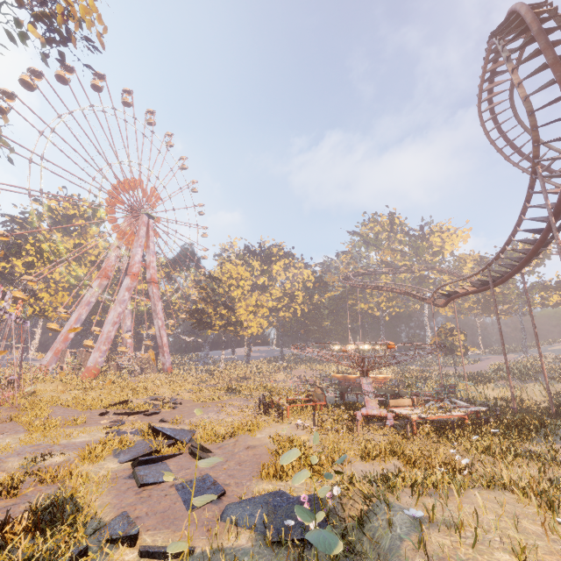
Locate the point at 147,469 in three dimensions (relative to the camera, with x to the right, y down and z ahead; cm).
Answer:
(-411, 585, 868)

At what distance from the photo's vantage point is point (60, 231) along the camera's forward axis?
66.5m

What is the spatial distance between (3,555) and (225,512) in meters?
3.84

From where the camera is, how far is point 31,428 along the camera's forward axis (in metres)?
12.7

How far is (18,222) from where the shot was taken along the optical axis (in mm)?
60406

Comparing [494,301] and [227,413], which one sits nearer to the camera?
[227,413]

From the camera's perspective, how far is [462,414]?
44.1 ft

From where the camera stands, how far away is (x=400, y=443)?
10109mm

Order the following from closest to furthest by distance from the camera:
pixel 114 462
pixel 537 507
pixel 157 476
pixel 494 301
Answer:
pixel 537 507, pixel 157 476, pixel 114 462, pixel 494 301

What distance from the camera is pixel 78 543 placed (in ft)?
16.4

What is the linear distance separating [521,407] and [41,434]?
29569mm

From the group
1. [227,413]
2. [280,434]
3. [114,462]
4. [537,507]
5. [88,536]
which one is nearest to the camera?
[537,507]

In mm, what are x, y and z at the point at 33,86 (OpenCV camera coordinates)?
(-29882, -23513, 33969)

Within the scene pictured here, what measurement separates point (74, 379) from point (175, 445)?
83.5 ft

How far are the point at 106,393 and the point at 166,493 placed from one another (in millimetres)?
21410

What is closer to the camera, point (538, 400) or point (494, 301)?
point (494, 301)

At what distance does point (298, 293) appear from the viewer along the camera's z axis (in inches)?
2527

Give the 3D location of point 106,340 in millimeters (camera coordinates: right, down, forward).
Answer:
(-22932, 7914, 36969)

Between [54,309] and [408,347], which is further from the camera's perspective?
[408,347]

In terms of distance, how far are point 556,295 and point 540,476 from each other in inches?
2088

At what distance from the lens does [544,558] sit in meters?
3.71

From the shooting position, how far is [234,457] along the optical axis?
9.91 m

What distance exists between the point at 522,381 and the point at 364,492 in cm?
3498
